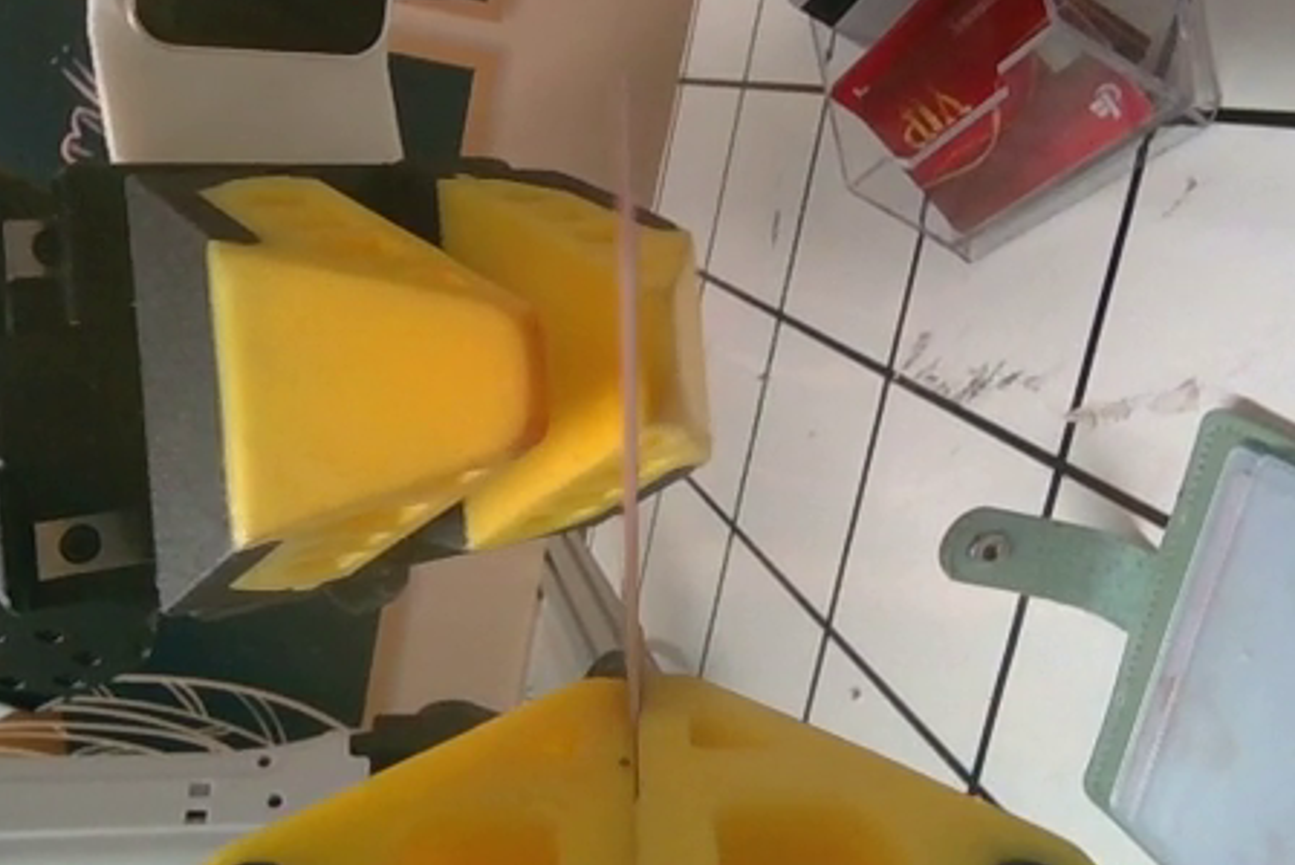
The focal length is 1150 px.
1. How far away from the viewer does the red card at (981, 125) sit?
32.6 centimetres
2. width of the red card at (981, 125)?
6.3 centimetres
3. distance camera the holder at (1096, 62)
28.8 centimetres
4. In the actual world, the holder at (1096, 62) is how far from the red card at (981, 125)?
4.3 centimetres
